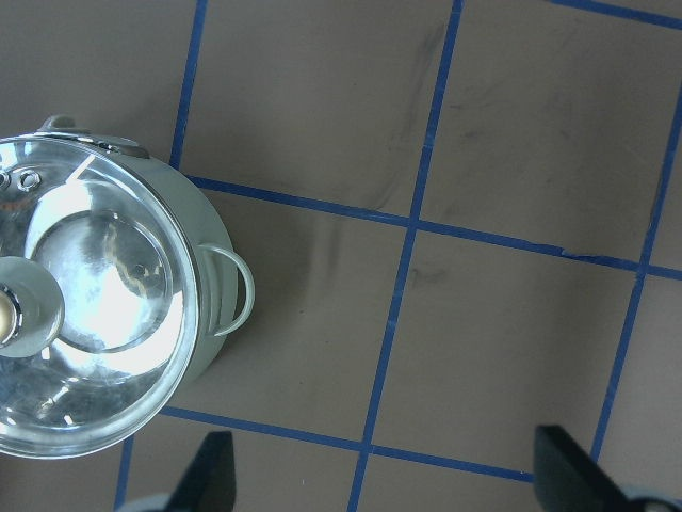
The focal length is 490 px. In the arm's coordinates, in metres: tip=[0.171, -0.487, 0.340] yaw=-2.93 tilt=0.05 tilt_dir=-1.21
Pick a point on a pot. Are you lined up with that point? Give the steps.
Pot: pixel (122, 267)
Spot straight below the gripper: (359, 298)
Offset right in the image ≈ -0.200 m
Offset up in the image ≈ 0.042 m
Image right, in the arm's axes = (cos(yaw), sin(yaw)) = (cos(-2.93), sin(-2.93)) = (-0.978, -0.210)
Image up, in the arm's axes = (-sin(yaw), cos(yaw)) = (0.210, -0.978)
Move = offset right × image right + offset up × image up = -0.200 × (-0.978, -0.210) + 0.042 × (0.210, -0.978) = (0.204, 0.001) m
Target = tip + move = (0.171, -0.487) + (0.204, 0.001) = (0.375, -0.486) m
Distance to move = √(0.204² + 0.001²) = 0.204 m
Lined up (within 0.02 m)? 0.204 ≥ 0.02, so no
